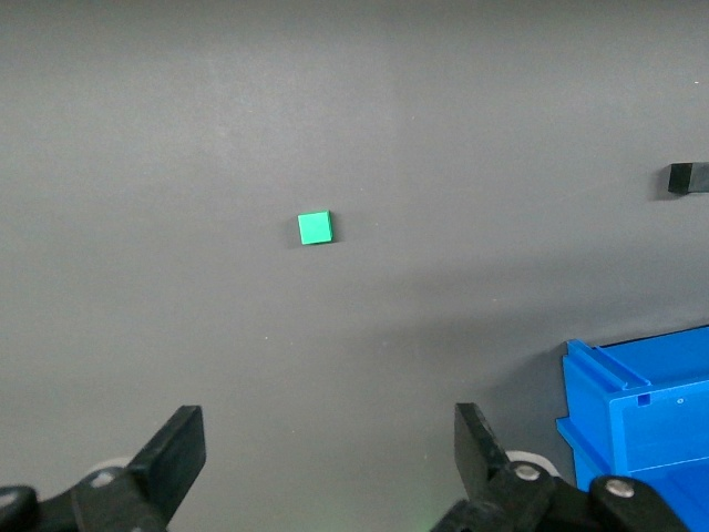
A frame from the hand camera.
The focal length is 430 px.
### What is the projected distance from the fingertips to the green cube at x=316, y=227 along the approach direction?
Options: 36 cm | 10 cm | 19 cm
36 cm

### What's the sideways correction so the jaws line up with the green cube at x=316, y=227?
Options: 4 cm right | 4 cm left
4 cm left

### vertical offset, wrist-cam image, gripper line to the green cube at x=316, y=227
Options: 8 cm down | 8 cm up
8 cm up

